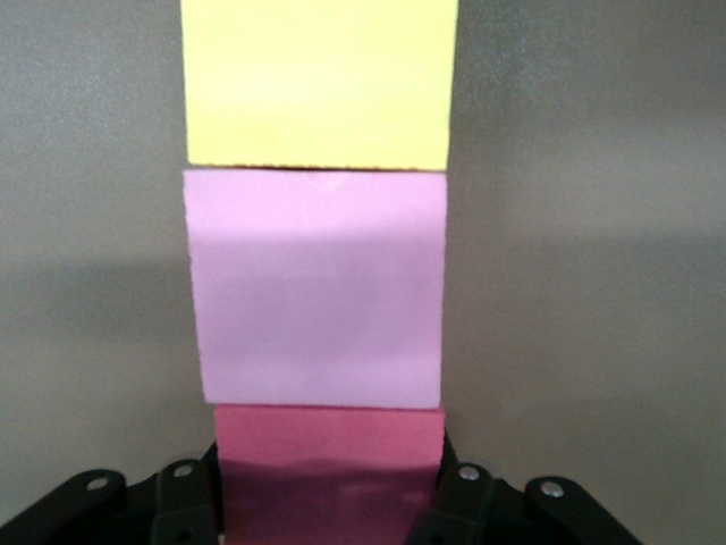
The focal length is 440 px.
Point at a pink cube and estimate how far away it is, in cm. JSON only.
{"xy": [315, 290], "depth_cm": 10.9}
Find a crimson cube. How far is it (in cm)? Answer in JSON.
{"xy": [329, 455], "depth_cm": 11.8}
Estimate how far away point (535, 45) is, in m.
0.144
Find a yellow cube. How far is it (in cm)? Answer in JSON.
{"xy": [319, 81], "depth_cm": 9.8}
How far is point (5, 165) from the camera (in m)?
0.160
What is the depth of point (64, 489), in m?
0.103
